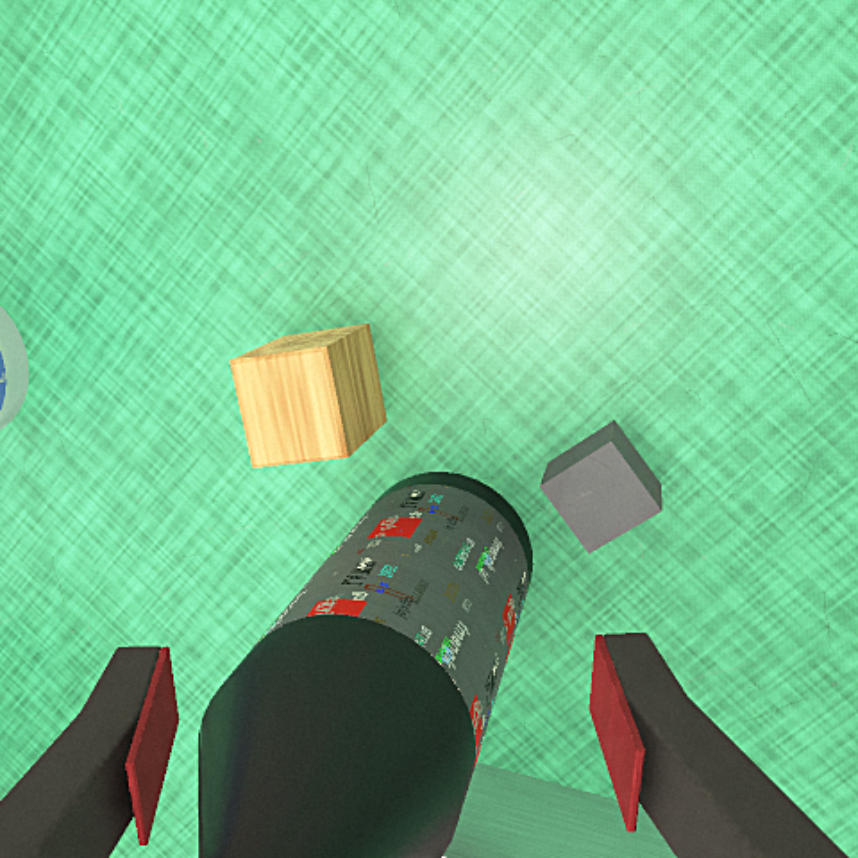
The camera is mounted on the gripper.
Q1. What is the lateral distance, with direction, from the gripper tips to the point at (699, 106)?
A1. 10.1 centimeters to the right

Q2. How far is the block @ (310, 395) from my fingertips?
A2. 14.9 centimeters

Q3. Fingertips to the block @ (601, 487), what's the distance?
A3. 16.2 centimeters

Q4. Along the tool's pointing axis, how far past the tip is the bottle @ (370, 685)?
A4. 3.9 centimeters

Q5. The point at (472, 106) is on the left or the right of the end effector?
A5. Right

Q6. the move, not forward, that aims the claw at the bottle @ (370, 685)?
A6. 0.2 centimeters to the left and 3.4 centimeters down

